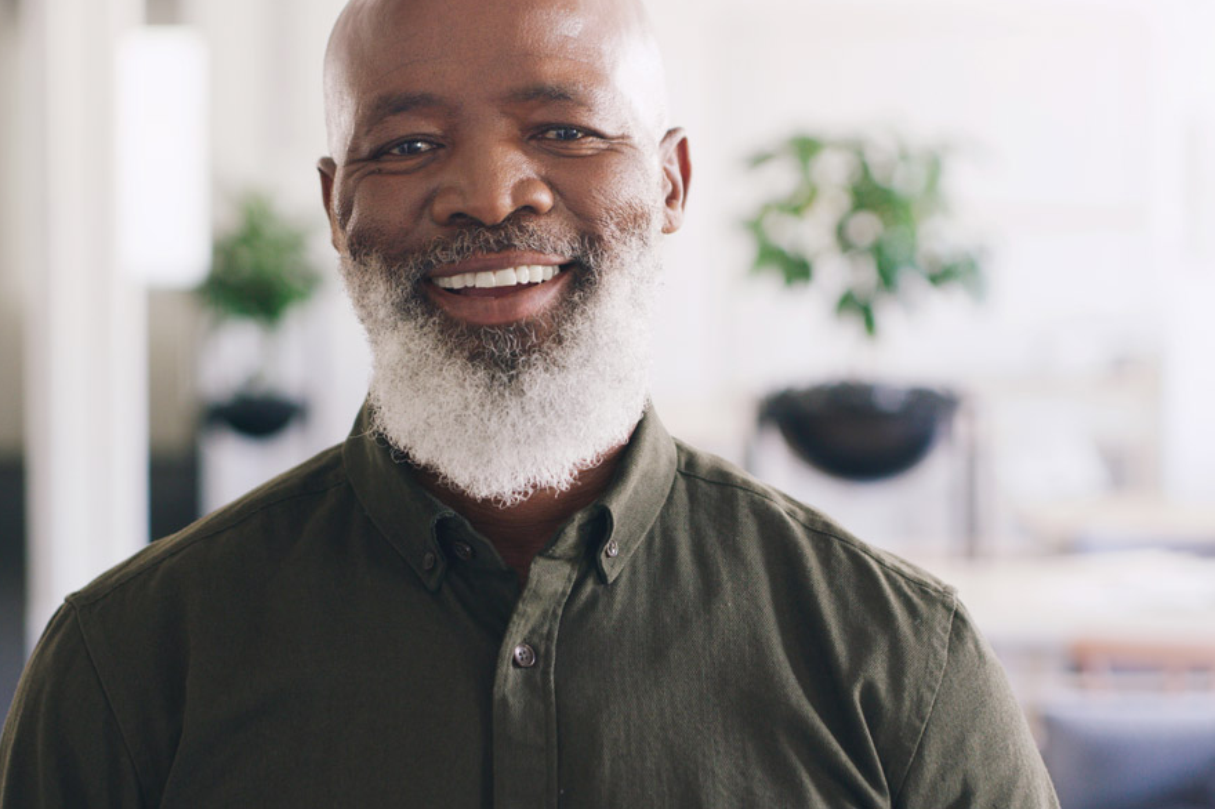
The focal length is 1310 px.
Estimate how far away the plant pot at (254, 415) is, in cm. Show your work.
Edge pixels: (201, 414), (306, 414)
Physical span ≈ 42.6 cm
Span in pixels = 306 - 201 = 105 px
Distance = focal length · physical span / span in pixels = 1310 · 42.6 / 105 = 531.5 cm
